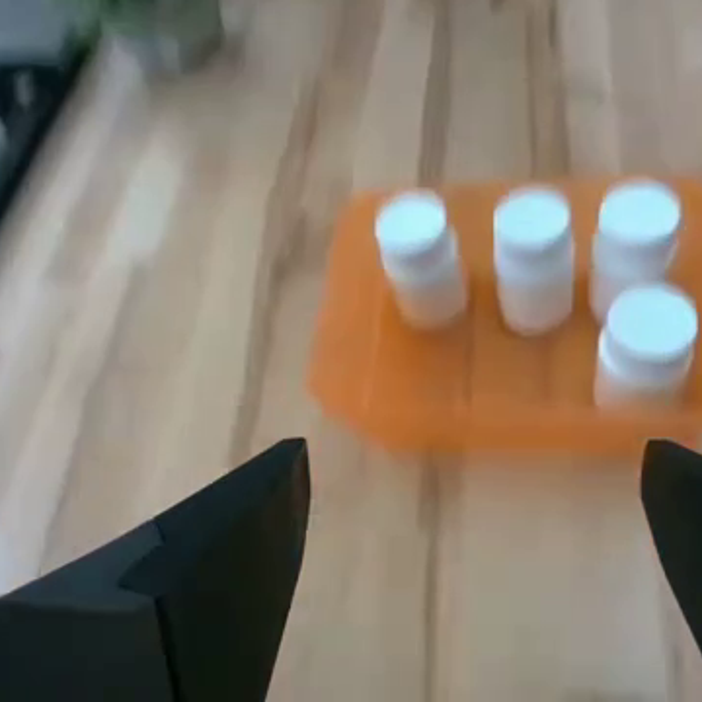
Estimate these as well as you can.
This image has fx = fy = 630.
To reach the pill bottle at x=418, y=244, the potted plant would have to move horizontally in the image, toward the right.
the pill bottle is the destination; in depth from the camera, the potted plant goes closer
